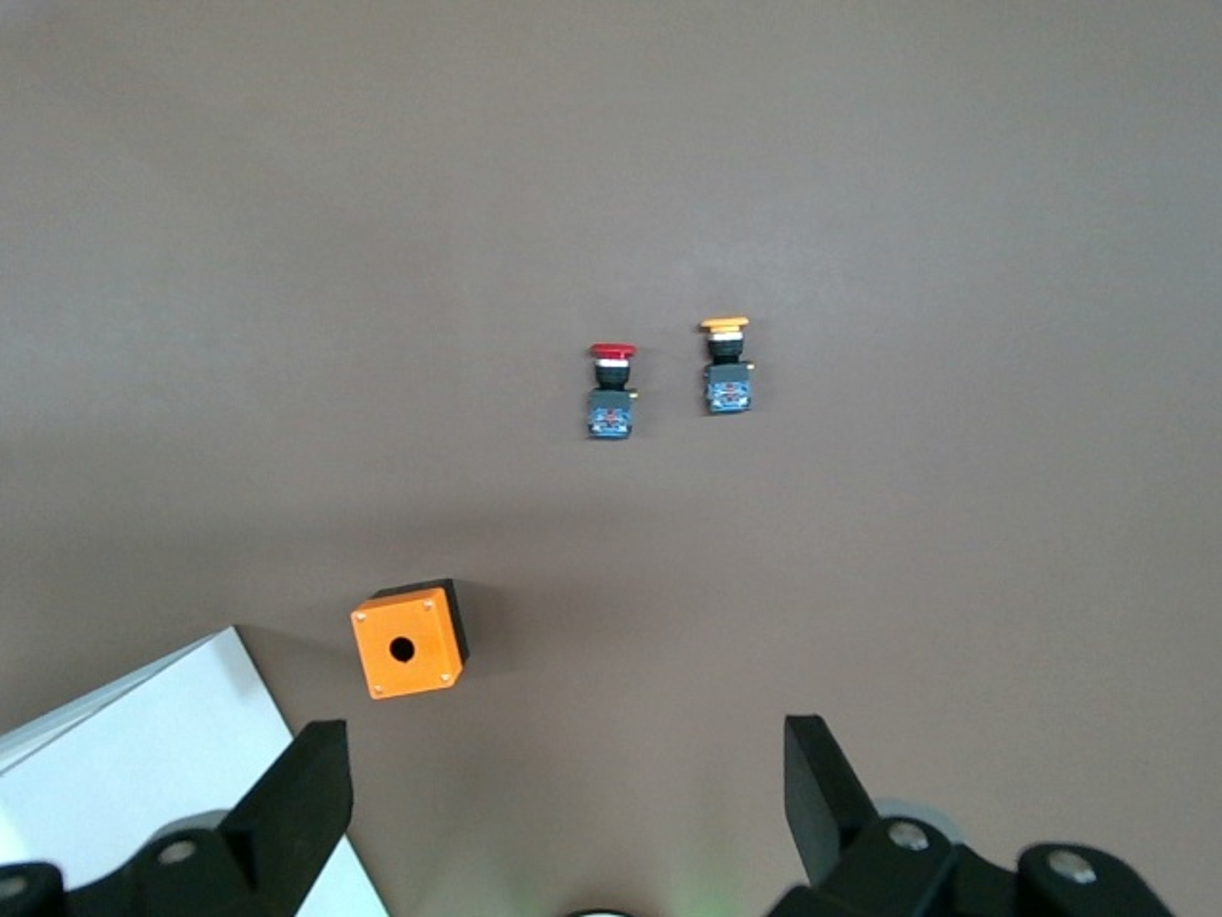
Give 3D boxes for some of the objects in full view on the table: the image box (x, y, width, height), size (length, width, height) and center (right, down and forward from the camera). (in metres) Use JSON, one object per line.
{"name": "orange box", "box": [351, 579, 119, 120], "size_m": [0.085, 0.082, 0.063], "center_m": [-0.167, 0.149, 0.640]}

